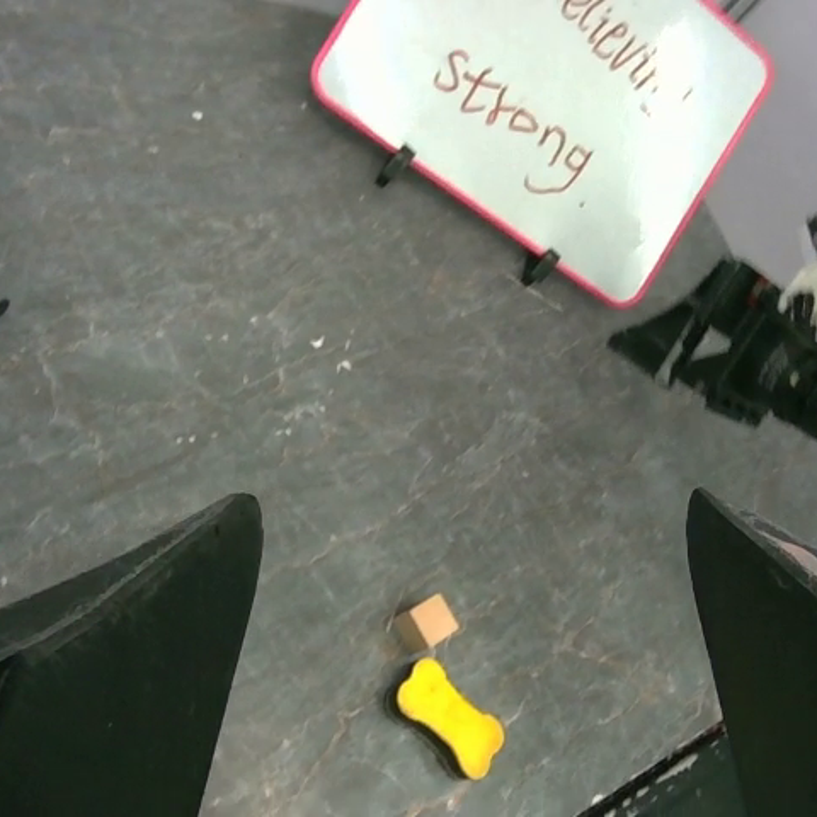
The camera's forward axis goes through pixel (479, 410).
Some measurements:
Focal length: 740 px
Where in 3D space is the yellow eraser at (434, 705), relative to the camera? Use the camera axes x right, y down, z forward and give the answer in inches.
Answer:
(-1.0, 6.7, 16.7)
